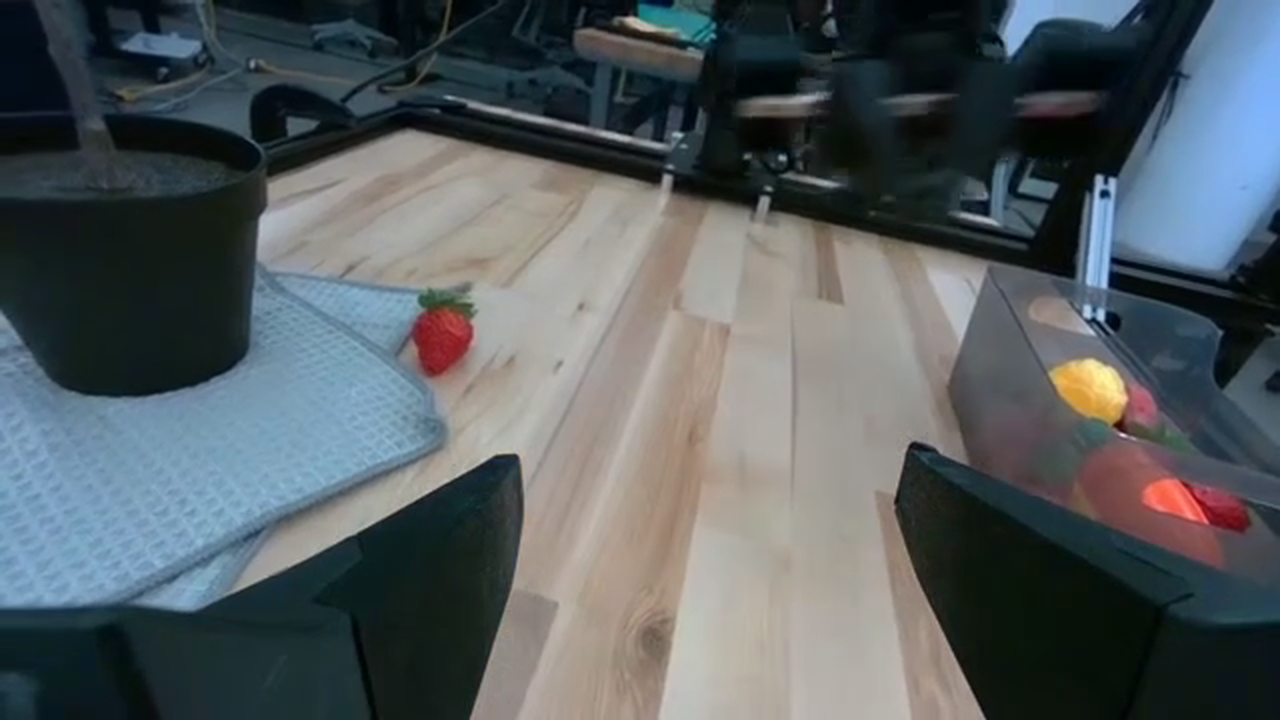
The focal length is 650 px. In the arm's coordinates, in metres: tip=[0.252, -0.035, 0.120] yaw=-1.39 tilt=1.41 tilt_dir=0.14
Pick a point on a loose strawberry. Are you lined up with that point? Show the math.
Loose strawberry: at (443, 333)
Going straight down, the gripper lands: below the image
Error right in the image ≈ -0.103 m
Error up in the image ≈ 0.236 m
Image right, in the arm's axes = (cos(yaw), sin(yaw)) = (cos(-1.39), sin(-1.39)) = (0.180, -0.984)
Image up, in the arm's axes = (-sin(yaw), cos(yaw)) = (0.984, 0.180)
Move = error right × image right + error up × image up = -0.103 × (0.180, -0.984) + 0.236 × (0.984, 0.180) = (0.214, 0.144) m
Target = tip + move = (0.252, -0.035) + (0.214, 0.144) = (0.466, 0.109) m
Distance to move = √(0.214² + 0.144²) = 0.258 m
Lined up (within 0.02 m)? 0.258 ≥ 0.02, so no
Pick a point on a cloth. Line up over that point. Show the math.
Cloth: at (181, 441)
Going straight down, the gripper lands: below the image
Error right in the image ≈ -0.188 m
Error up in the image ≈ 0.139 m
Image right, in the arm's axes = (cos(yaw), sin(yaw)) = (cos(-1.39), sin(-1.39)) = (0.180, -0.984)
Image up, in the arm's axes = (-sin(yaw), cos(yaw)) = (0.984, 0.180)
Move = error right × image right + error up × image up = -0.188 × (0.180, -0.984) + 0.139 × (0.984, 0.180) = (0.103, 0.210) m
Target = tip + move = (0.252, -0.035) + (0.103, 0.210) = (0.355, 0.175) m
Distance to move = √(0.103² + 0.210²) = 0.234 m
Lined up to begin with (within 0.02 m)? 0.234 ≥ 0.02, so no
